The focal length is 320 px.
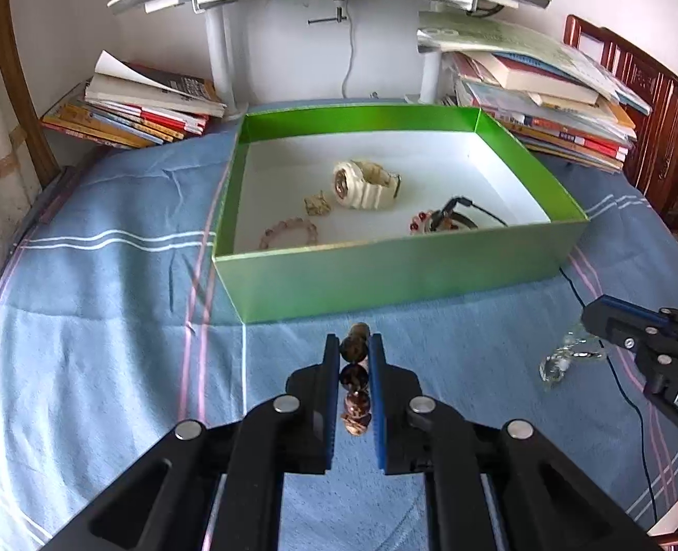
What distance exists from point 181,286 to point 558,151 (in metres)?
0.509

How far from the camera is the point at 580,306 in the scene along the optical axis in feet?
0.747

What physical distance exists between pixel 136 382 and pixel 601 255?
0.449m

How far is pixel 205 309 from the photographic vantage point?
9.19 inches

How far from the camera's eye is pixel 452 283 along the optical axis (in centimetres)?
22.3

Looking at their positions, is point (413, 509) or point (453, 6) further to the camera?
point (453, 6)

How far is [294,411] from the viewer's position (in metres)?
0.076

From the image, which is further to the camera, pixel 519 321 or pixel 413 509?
pixel 519 321

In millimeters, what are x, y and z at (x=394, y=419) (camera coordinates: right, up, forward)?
(14, -37, 76)

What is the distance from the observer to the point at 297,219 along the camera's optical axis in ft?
0.939

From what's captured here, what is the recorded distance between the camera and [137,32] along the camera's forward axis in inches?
13.79

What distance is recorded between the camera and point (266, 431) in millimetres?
68

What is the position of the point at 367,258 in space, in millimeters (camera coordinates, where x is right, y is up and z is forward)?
(16, 10, 186)

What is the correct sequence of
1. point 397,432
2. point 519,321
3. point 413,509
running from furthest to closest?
point 519,321 → point 413,509 → point 397,432

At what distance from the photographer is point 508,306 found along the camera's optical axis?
0.763 ft

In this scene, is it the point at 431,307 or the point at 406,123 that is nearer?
the point at 431,307

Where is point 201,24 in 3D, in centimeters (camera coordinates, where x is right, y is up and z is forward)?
(-23.8, 41.6, 37.3)

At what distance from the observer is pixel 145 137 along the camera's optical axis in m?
0.376

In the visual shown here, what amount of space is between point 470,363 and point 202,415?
18.6cm

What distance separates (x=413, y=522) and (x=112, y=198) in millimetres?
448

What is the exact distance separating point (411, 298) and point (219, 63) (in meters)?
0.445

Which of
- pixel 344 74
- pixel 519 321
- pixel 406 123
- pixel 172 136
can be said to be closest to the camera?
pixel 519 321

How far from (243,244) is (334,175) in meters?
0.114
